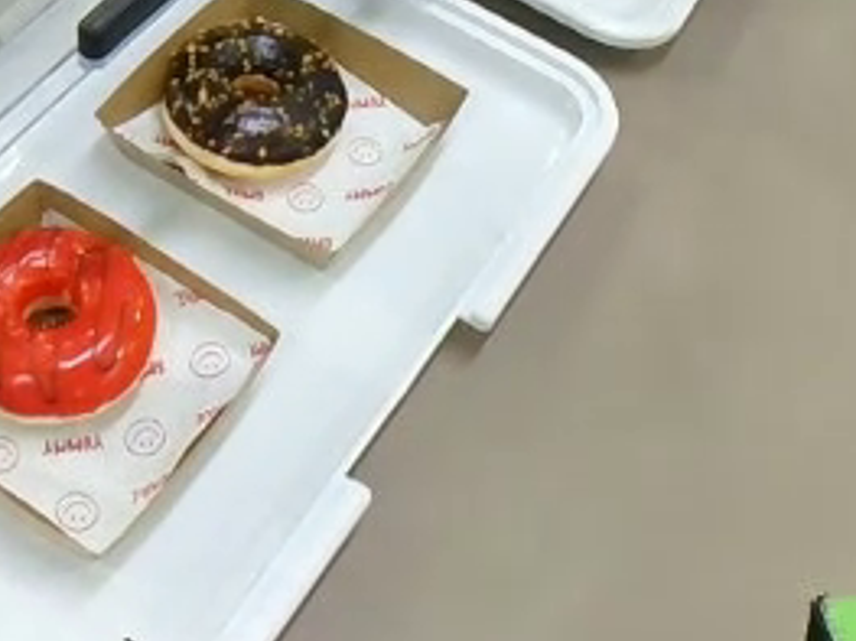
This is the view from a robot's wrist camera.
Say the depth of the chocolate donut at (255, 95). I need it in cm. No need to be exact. 58
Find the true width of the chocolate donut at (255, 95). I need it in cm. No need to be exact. 9
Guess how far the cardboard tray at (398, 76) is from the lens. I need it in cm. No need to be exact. 61
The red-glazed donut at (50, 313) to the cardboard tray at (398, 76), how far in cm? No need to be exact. 23
